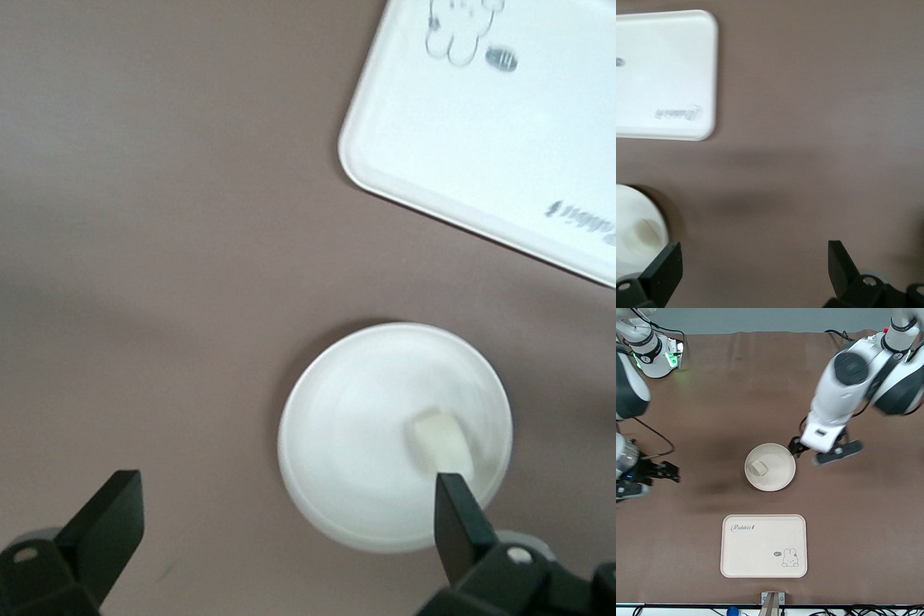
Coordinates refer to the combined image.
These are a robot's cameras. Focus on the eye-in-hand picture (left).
- the bun at pixel (x=439, y=441) horizontal offset from tool tip (centimetres; use signs: + is right): 10.7
- the plate at pixel (x=353, y=435) side relative to gripper (left/right): right
- fingertip plane to the bun at pixel (x=439, y=441) (centimetres): 23.6
- camera depth of the plate at pixel (x=353, y=435) (centimetres): 43.1
